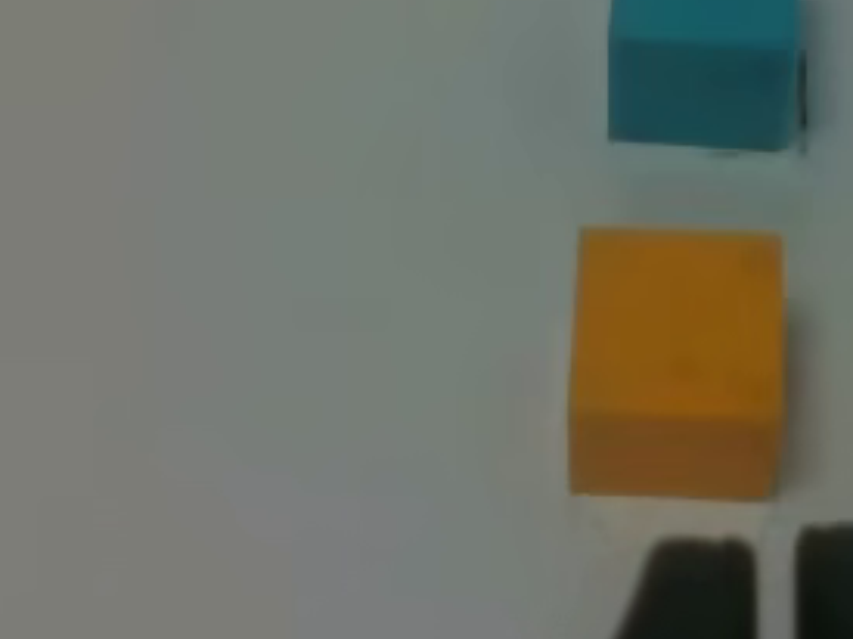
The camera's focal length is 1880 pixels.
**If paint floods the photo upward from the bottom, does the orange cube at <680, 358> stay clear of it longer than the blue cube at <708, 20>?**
no

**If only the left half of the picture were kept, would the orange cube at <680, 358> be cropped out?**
yes

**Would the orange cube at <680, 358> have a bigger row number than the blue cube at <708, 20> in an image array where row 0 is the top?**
yes

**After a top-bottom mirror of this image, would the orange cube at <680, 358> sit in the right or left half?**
right

